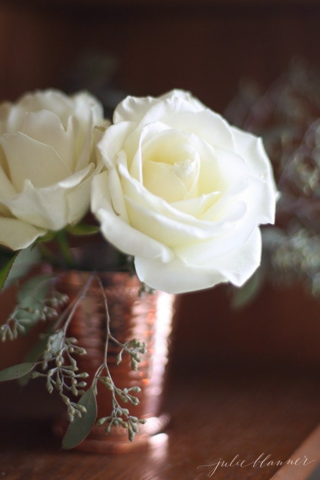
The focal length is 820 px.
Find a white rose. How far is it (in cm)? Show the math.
Position in the image: (184, 192)
Edge pixels: (133, 97), (235, 285)
Apparent span = sqrt((235 - 133)^2 + (285 - 97)^2) = 214 px
Actual span ≈ 11.1 cm
Distance = focal length * actual span / apparent span = 820 * 11.1 / 214 = 42.5 cm
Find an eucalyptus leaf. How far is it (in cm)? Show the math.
Position in the image: (81, 422)
Edge pixels: (68, 449), (93, 389)
Apparent span = sqrt((93 - 68)^2 + (449 - 389)^2) = 65 px
Actual span ≈ 3.4 cm
Distance = focal length * actual span / apparent span = 820 * 3.4 / 65 = 42.9 cm
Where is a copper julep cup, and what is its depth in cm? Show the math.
Position in the image: (124, 329)
Edge pixels: (111, 271), (130, 450)
Apparent span = sqrt((130 - 111)^2 + (450 - 271)^2) = 180 px
Actual span ≈ 10.7 cm
Distance = focal length * actual span / apparent span = 820 * 10.7 / 180 = 48.7 cm
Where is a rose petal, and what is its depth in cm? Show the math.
Position in the image: (175, 275)
Edge pixels: (136, 269), (226, 280)
Apparent span = sqrt((226 - 136)^2 + (280 - 269)^2) = 91 px
Actual span ≈ 4.6 cm
Distance = focal length * actual span / apparent span = 820 * 4.6 / 91 = 41.5 cm
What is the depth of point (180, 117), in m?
0.448
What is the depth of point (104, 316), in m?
0.486
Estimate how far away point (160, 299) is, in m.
0.503
